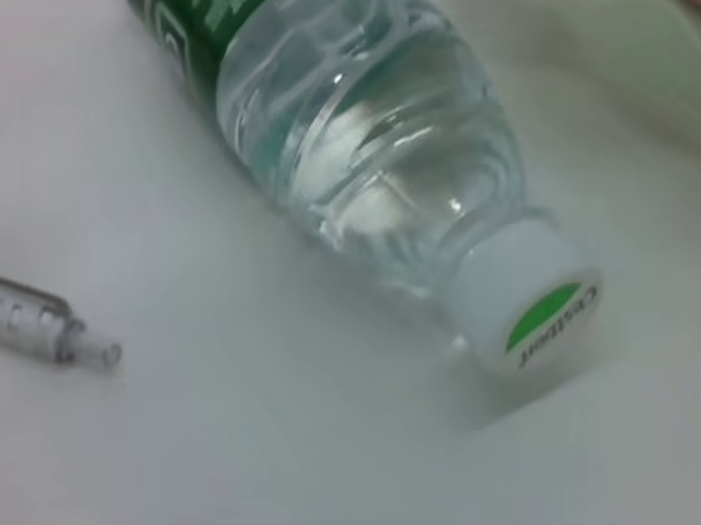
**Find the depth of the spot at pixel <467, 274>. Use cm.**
23.6

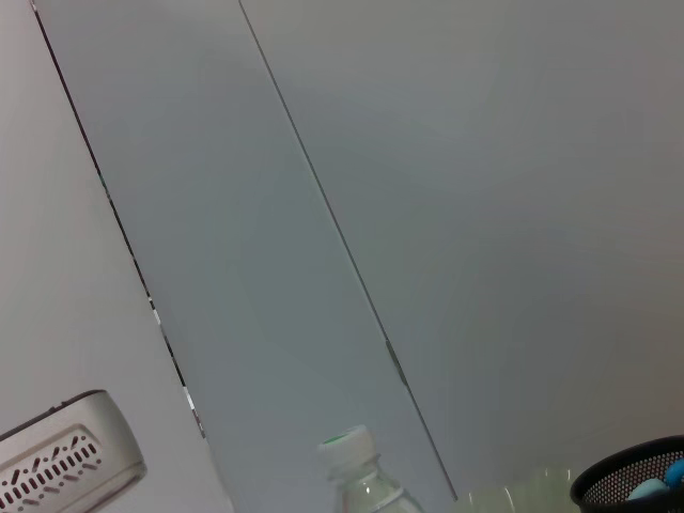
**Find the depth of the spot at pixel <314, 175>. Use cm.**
67.8

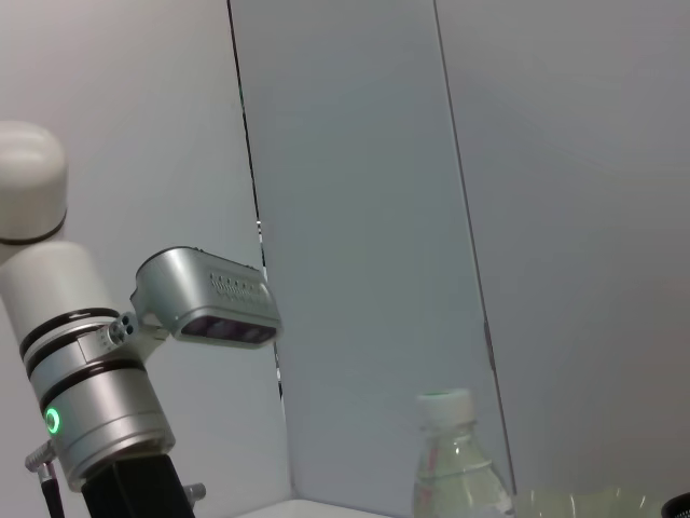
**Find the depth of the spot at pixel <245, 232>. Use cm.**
97.2

